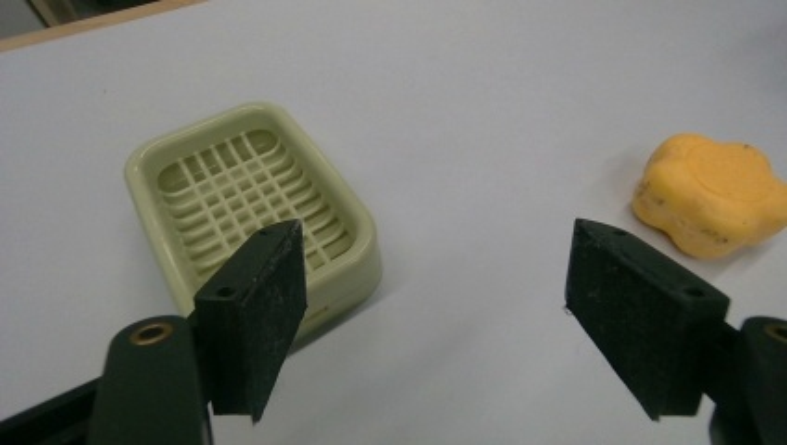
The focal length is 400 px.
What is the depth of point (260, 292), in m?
0.073
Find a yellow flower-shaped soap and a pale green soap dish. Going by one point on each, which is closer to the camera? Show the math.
Yellow flower-shaped soap: pixel (711, 193), depth ≈ 18.2 cm
Pale green soap dish: pixel (232, 175), depth ≈ 21.5 cm
Compare the depths: 18.2 < 21.5
Answer: yellow flower-shaped soap
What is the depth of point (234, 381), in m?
0.069
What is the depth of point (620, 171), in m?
0.237
